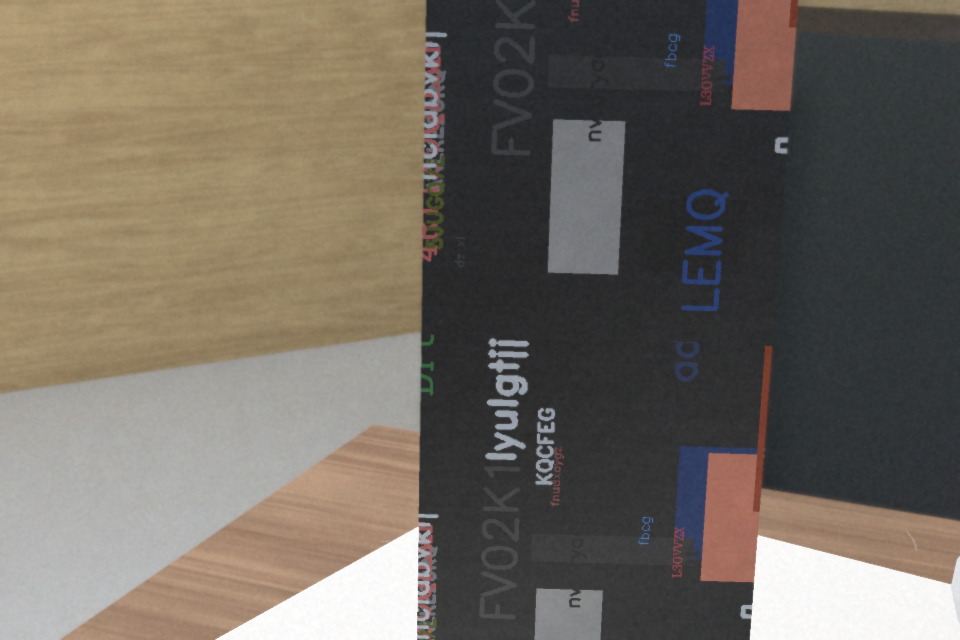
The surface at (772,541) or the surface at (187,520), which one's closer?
The surface at (772,541), I think.
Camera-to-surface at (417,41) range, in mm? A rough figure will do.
The surface at (417,41) sits about 3187mm away.
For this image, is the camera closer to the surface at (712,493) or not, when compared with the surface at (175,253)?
Yep.
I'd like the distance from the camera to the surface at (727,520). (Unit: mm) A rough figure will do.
I'd estimate 331mm.
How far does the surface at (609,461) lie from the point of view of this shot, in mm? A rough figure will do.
The depth is 328mm.
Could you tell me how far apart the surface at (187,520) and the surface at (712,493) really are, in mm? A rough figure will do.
Roughly 2131mm.
